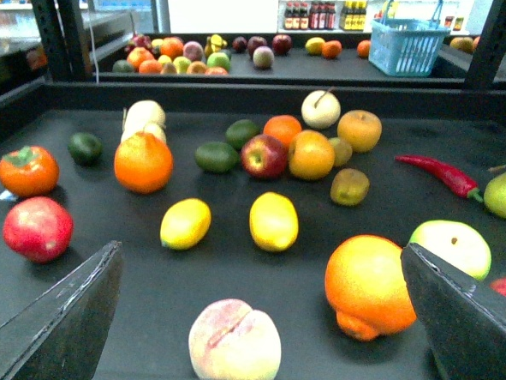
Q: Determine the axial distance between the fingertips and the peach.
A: 9.7 cm.
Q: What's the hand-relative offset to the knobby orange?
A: 12.3 cm right, 17.7 cm down, 15.0 cm forward.
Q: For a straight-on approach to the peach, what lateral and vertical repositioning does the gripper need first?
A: 0.6 cm left, 18.4 cm down.
